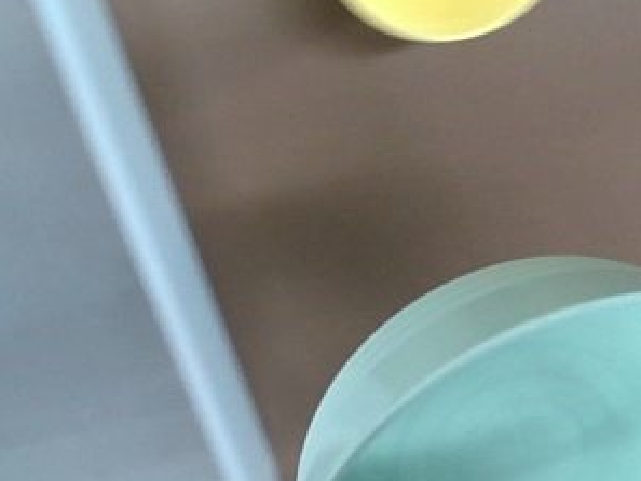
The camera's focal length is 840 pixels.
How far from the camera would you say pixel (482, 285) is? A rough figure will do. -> About 16 cm from the camera.
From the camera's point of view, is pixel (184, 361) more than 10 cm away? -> yes
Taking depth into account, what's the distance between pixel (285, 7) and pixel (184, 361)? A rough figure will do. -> Roughly 15 cm in a straight line.
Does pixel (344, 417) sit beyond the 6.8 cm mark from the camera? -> yes
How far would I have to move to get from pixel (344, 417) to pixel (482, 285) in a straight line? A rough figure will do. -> ~4 cm
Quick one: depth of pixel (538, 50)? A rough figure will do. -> It's about 34 cm away.
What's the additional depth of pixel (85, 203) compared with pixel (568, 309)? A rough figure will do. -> Around 22 cm deeper.
